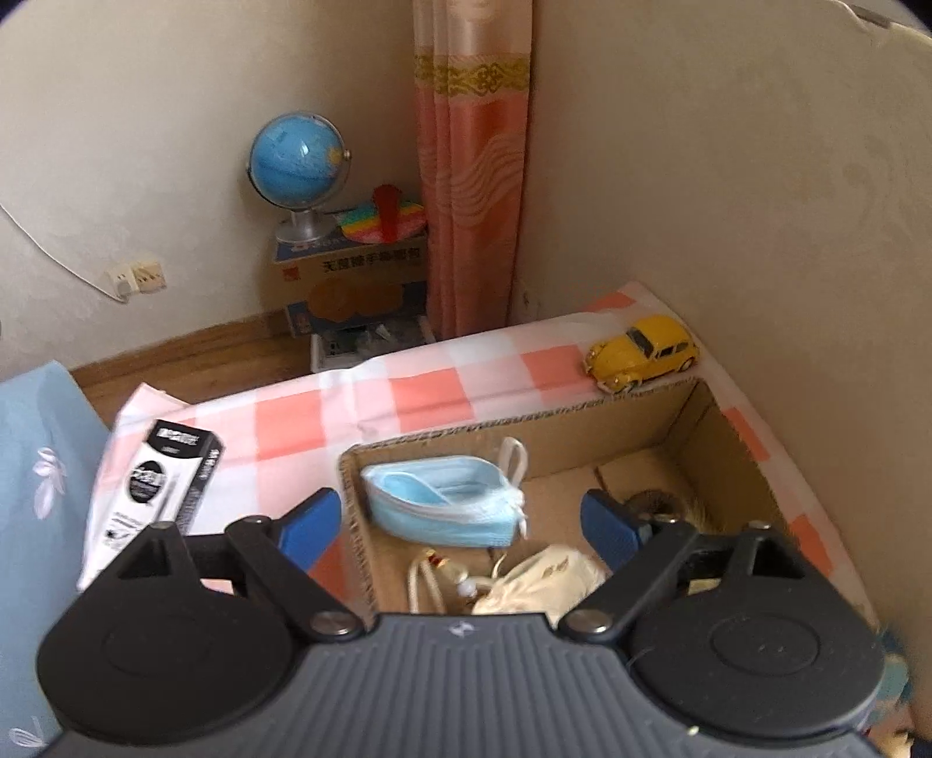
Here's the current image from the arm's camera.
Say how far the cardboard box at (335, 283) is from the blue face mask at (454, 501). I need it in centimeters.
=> About 77.2 cm.
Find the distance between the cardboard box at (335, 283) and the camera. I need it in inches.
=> About 34.6 in.
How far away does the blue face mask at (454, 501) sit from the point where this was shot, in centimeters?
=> About 21.3 cm.
